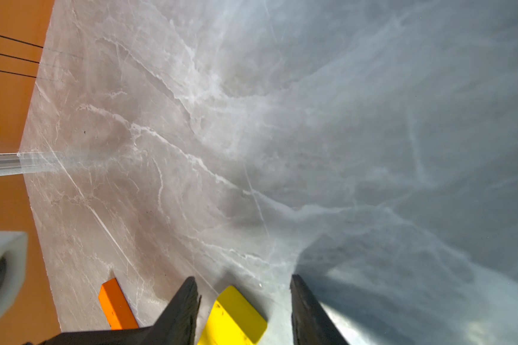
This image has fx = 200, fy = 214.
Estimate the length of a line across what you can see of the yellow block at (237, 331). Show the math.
Actual size: about 3.2 cm
Opposite edges: (208, 319), (259, 340)
Size in the image = sqrt((259 - 208)^2 + (340 - 319)^2) = 55 px
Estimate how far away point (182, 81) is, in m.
0.129
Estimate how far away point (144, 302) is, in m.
0.198
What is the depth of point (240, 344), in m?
0.105
